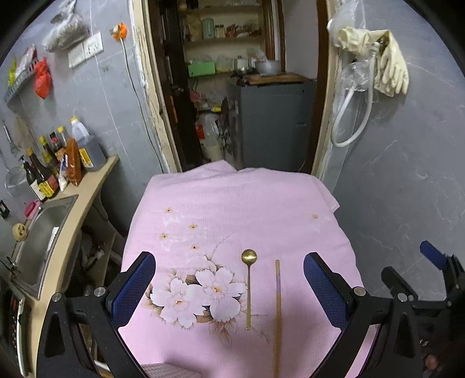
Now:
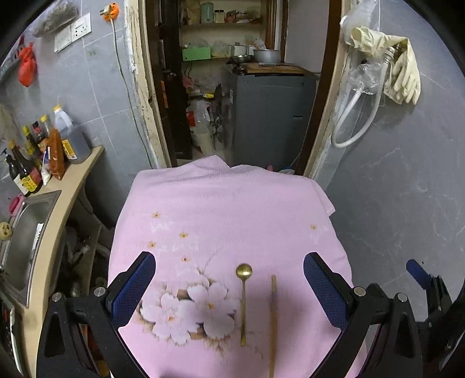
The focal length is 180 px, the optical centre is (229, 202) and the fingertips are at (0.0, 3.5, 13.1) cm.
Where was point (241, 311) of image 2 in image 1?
[247, 294]
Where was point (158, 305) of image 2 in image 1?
[167, 290]
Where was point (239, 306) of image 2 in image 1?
[244, 289]
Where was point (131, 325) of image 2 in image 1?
[139, 310]
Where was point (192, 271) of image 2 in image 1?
[201, 258]
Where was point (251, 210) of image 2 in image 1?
[256, 204]
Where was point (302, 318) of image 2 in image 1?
[306, 303]
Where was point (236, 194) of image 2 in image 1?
[241, 191]
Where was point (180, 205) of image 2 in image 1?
[190, 201]
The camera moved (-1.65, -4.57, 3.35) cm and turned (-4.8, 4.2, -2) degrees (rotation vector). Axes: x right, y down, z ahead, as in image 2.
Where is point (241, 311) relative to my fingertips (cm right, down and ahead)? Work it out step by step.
Same point in image 1: (247, 294)
Lens distortion: too large to triangulate
Estimated depth ≈ 25.5 cm
Right of the camera ≈ 2.0 cm
Down from the camera ≈ 17.8 cm
From the fingertips = (right, down, depth) − fingertips = (2.0, 17.8, 25.5) − (0.0, 3.5, 13.1) = (2.0, 14.3, 12.4) cm
Would closing now pinch that exact spot? no
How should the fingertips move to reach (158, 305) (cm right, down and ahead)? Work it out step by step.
Same point in image 1: (167, 290)
Lens distortion: too large to triangulate
Estimated depth ≈ 25.5 cm
Right of the camera ≈ -12.4 cm
Down from the camera ≈ 17.8 cm
From the fingertips = (right, down, depth) − fingertips = (-12.4, 17.8, 25.5) − (0.0, 3.5, 13.1) = (-12.4, 14.3, 12.4) cm
Would closing now pinch that exact spot? no
